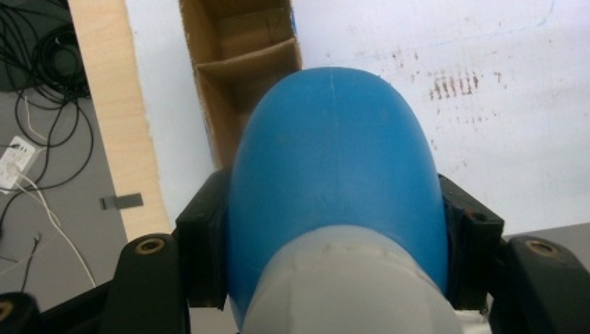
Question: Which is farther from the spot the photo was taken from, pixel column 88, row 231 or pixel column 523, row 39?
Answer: pixel column 88, row 231

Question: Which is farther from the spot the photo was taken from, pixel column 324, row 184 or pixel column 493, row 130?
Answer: pixel column 493, row 130

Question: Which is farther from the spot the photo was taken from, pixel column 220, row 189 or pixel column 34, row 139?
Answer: pixel column 34, row 139

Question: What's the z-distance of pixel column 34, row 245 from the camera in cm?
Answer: 120.9

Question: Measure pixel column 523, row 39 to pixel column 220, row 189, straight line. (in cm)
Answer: 52.1

